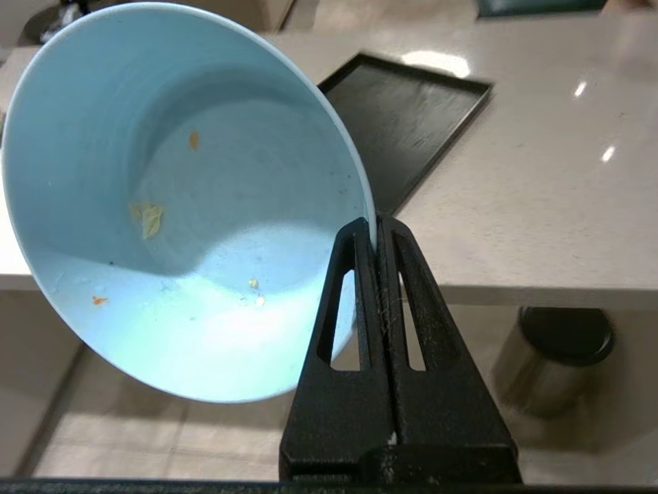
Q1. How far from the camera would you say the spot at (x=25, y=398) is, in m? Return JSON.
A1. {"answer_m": 1.168}

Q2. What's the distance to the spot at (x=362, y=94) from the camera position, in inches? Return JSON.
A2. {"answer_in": 27.3}

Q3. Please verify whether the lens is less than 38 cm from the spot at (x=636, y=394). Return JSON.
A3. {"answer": false}

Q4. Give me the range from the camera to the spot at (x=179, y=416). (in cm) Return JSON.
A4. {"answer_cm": 128.2}

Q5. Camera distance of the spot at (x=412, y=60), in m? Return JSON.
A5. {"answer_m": 0.744}

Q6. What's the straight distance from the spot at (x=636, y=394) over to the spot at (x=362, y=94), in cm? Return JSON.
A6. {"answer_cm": 84.5}

